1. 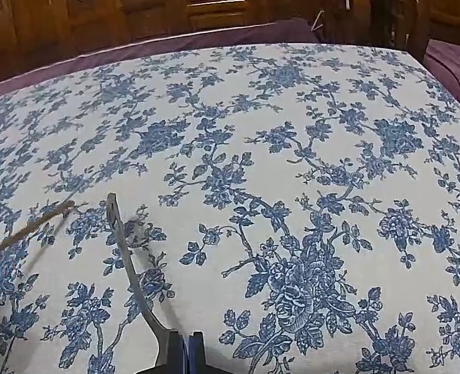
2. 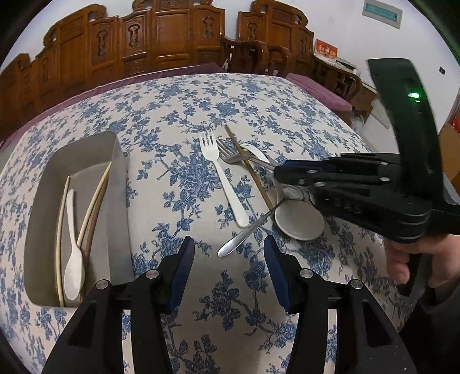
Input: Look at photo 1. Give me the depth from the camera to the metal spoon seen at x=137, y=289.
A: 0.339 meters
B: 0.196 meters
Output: B
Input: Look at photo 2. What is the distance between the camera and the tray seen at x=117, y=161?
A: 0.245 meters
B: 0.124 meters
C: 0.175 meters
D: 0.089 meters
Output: C
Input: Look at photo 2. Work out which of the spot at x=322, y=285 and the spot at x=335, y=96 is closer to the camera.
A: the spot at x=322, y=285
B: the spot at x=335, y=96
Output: A
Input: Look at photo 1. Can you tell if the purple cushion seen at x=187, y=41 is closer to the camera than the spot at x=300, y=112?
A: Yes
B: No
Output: B
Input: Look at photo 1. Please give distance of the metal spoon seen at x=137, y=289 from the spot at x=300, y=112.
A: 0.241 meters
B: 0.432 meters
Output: A
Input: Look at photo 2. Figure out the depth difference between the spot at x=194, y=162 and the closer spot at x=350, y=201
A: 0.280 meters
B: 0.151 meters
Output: B
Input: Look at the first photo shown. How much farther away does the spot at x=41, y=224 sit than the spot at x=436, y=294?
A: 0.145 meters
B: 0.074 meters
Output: B
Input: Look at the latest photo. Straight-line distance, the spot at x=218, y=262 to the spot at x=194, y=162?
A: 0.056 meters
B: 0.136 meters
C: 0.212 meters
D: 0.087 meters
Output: B
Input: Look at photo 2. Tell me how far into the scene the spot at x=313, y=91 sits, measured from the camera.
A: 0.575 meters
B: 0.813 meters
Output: B
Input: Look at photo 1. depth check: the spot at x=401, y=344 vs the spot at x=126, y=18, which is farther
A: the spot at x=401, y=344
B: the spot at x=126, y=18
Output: B
